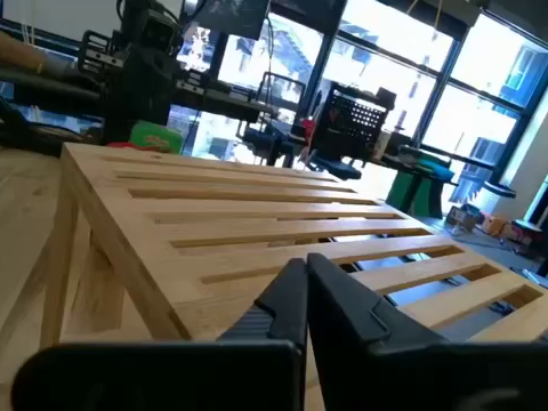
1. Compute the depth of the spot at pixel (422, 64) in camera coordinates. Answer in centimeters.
344.1
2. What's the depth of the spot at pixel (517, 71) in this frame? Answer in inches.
143.5
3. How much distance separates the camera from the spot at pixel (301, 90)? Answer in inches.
125.0
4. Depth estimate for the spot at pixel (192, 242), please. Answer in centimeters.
15.9
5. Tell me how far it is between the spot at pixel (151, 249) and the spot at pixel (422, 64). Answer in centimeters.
384.3
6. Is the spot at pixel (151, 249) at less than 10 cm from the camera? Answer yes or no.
No.
